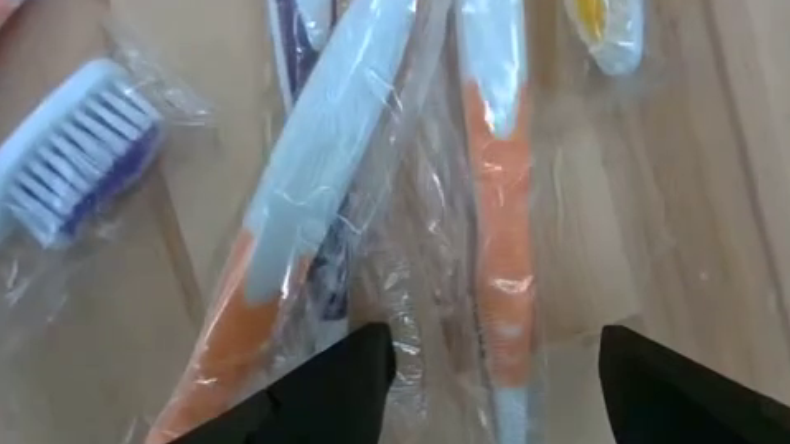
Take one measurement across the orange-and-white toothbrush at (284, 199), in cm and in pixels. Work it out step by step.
Real size ≈ 1.2 cm
Endpoints: (258, 188), (332, 221)
Size in the image = √((332 - 258)² + (221 - 188)²) = 81 px
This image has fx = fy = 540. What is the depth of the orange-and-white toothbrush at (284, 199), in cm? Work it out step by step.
Distance from the camera = focal length × real size / size in the image = 540 × 1.2 / 81 = 8.0 cm
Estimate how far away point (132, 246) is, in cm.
7.7
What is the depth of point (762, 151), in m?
0.100
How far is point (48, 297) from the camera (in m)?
0.075
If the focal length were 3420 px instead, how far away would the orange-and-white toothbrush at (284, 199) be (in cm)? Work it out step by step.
Distance from the camera = focal length × real size / size in the image = 3420 × 1.2 / 81 = 50.7 cm
